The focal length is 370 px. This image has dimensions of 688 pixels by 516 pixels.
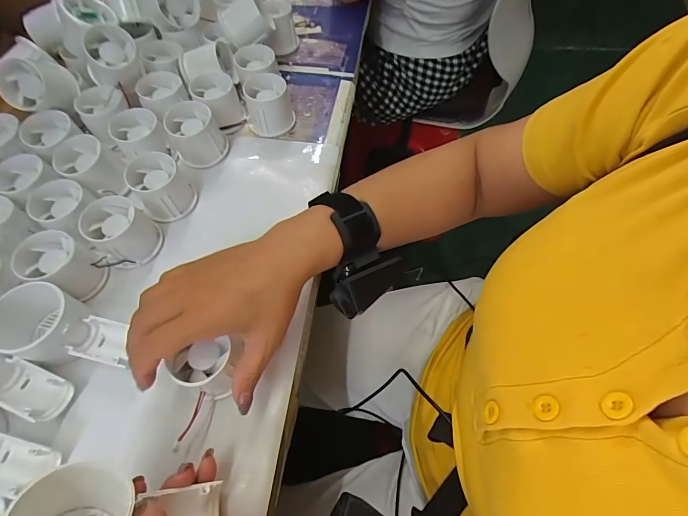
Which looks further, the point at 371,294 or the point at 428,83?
the point at 428,83

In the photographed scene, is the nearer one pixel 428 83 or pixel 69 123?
pixel 69 123

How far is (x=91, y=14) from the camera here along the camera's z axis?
0.434 meters

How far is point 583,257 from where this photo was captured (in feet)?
0.636

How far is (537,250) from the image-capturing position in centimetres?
22.3

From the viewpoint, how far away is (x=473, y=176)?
322mm

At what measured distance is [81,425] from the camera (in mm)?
303

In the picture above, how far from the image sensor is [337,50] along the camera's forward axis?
0.532m

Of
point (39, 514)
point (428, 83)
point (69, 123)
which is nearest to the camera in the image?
point (39, 514)

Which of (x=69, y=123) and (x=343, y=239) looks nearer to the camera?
(x=343, y=239)

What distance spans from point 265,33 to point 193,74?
0.354 ft

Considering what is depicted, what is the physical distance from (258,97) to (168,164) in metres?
0.137

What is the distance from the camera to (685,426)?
0.455 feet

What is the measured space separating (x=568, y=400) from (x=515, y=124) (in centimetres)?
24.1

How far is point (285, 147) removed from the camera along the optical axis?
44.9 centimetres

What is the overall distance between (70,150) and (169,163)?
4.13 inches

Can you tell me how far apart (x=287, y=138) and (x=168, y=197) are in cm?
16.2

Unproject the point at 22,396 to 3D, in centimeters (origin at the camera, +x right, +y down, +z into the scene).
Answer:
(-27.0, 11.6, 30.6)

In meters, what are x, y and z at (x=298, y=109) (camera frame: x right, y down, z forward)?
(-0.059, -0.192, 0.474)

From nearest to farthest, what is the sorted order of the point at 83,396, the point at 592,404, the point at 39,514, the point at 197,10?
the point at 592,404, the point at 39,514, the point at 83,396, the point at 197,10

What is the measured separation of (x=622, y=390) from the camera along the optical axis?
16.1cm

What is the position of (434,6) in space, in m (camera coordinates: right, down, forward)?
(0.156, -0.436, 0.634)

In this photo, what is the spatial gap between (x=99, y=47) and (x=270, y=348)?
390mm
